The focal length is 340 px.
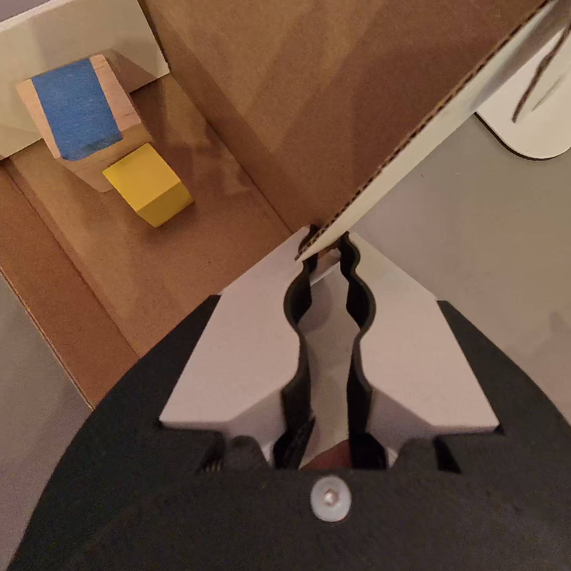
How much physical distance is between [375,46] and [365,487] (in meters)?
0.11

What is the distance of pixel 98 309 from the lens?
0.591 feet

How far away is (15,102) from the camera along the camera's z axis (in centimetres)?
17.1

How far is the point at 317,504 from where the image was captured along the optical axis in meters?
0.05

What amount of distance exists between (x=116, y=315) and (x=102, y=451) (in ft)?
0.43

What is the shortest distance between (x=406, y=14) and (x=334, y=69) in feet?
0.09

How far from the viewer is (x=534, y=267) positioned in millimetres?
181

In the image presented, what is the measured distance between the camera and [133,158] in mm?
167

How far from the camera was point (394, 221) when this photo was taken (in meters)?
0.19

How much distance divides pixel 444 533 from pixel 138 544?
4.1 centimetres

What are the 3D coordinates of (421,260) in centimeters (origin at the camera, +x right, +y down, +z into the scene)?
(7.9, -1.5, 18.5)

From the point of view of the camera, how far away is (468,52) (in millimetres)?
80

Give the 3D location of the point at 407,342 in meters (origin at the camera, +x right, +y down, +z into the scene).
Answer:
(0.030, 0.013, 0.079)

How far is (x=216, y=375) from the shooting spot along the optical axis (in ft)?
0.25

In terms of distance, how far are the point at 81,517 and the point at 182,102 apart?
0.20m

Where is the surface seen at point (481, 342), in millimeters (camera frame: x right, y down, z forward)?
(48, 14, 77)

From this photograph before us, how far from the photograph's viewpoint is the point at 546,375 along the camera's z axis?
17.3cm
